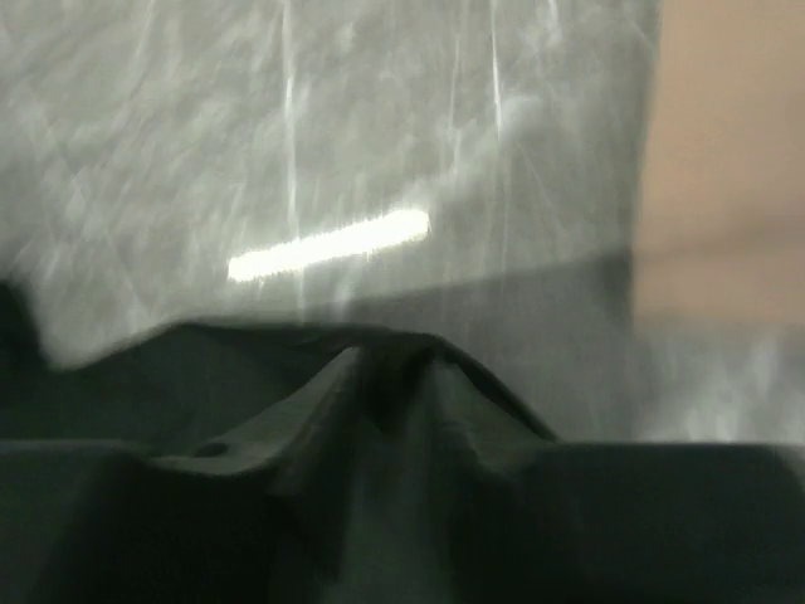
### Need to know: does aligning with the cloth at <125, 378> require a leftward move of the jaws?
yes

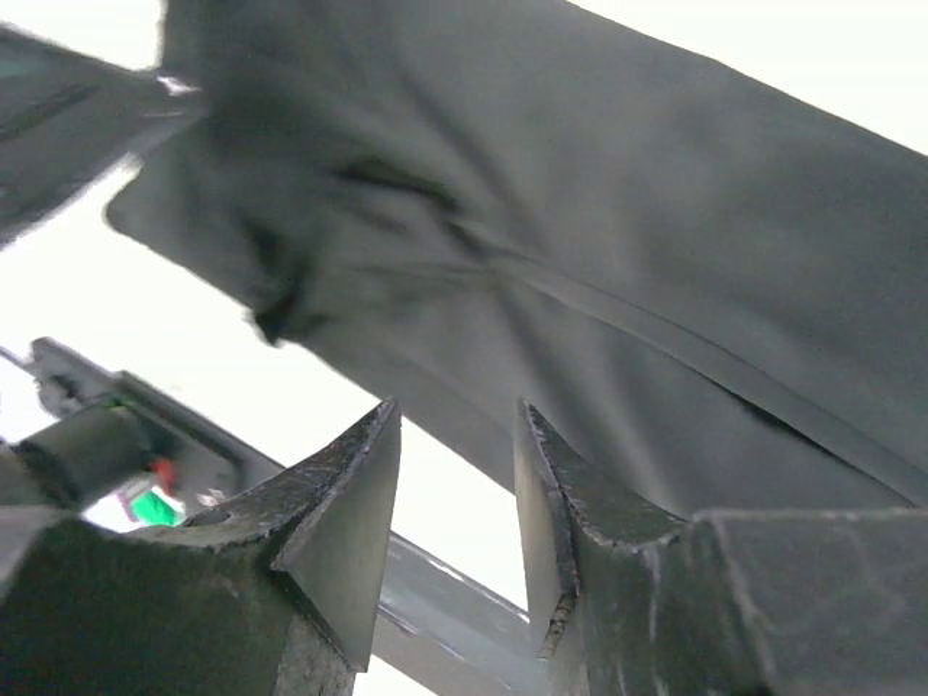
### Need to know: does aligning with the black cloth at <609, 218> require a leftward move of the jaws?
no

